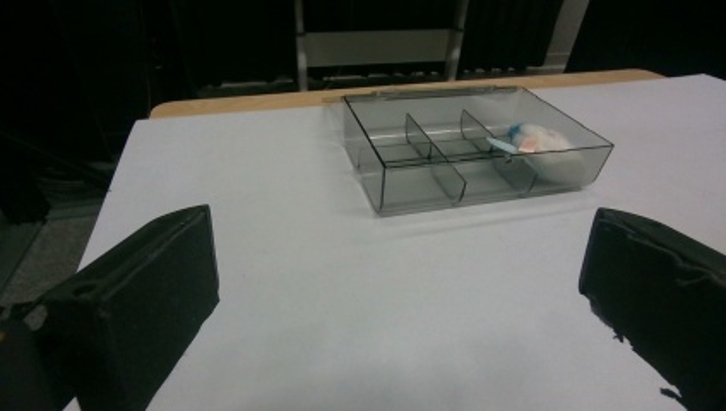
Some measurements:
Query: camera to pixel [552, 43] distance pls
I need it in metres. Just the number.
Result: 2.550
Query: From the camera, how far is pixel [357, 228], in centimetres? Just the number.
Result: 25.7
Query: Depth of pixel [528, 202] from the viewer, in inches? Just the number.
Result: 11.4
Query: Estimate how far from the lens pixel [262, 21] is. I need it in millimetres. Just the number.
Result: 1859
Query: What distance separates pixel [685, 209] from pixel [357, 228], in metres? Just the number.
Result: 0.263
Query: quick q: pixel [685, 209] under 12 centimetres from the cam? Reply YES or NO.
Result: NO
